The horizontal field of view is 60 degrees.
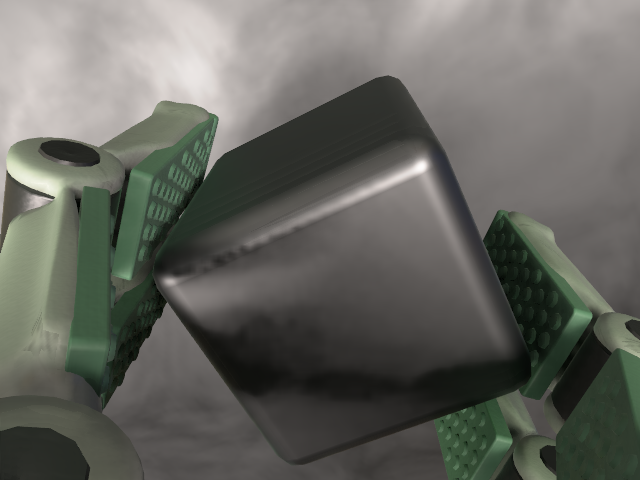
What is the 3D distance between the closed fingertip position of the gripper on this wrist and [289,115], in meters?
0.125

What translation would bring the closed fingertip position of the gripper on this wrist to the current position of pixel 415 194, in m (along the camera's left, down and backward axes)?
(-0.012, -0.016, 0.050)

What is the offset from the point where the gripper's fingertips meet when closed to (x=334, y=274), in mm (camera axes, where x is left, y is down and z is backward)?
(0, -4, 44)

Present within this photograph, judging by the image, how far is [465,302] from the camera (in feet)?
0.282

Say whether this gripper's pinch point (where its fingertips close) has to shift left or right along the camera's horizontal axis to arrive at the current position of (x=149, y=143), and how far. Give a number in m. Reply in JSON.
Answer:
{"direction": "left", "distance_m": 0.031}

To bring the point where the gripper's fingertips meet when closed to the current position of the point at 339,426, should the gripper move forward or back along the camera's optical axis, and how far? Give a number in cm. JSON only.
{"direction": "back", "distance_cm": 3.1}

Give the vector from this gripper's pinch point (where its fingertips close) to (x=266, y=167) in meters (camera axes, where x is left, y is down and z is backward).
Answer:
(0.012, -0.022, 0.027)

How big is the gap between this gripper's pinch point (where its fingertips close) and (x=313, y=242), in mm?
48

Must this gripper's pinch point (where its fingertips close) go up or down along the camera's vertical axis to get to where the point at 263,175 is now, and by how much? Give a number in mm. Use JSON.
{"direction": "up", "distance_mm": 21}

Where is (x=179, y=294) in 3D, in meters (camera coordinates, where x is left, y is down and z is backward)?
(0.022, 0.008, -0.087)

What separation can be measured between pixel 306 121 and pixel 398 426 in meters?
0.065

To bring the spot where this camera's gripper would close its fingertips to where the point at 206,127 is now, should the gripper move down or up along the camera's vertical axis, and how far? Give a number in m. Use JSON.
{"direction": "up", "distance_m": 0.033}

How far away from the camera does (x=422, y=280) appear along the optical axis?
84 millimetres

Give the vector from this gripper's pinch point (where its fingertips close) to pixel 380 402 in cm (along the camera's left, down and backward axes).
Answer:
(-0.9, 1.8, 3.4)

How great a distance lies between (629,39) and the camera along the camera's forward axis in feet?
0.720

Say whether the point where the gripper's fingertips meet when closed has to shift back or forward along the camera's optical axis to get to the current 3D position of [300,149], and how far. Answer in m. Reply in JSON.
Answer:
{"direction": "back", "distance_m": 0.028}

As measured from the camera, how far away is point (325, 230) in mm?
81

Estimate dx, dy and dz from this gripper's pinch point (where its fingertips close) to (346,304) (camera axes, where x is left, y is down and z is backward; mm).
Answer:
(-2, 1, 42)

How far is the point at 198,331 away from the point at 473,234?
46 mm

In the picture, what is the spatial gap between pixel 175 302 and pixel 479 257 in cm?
4.8
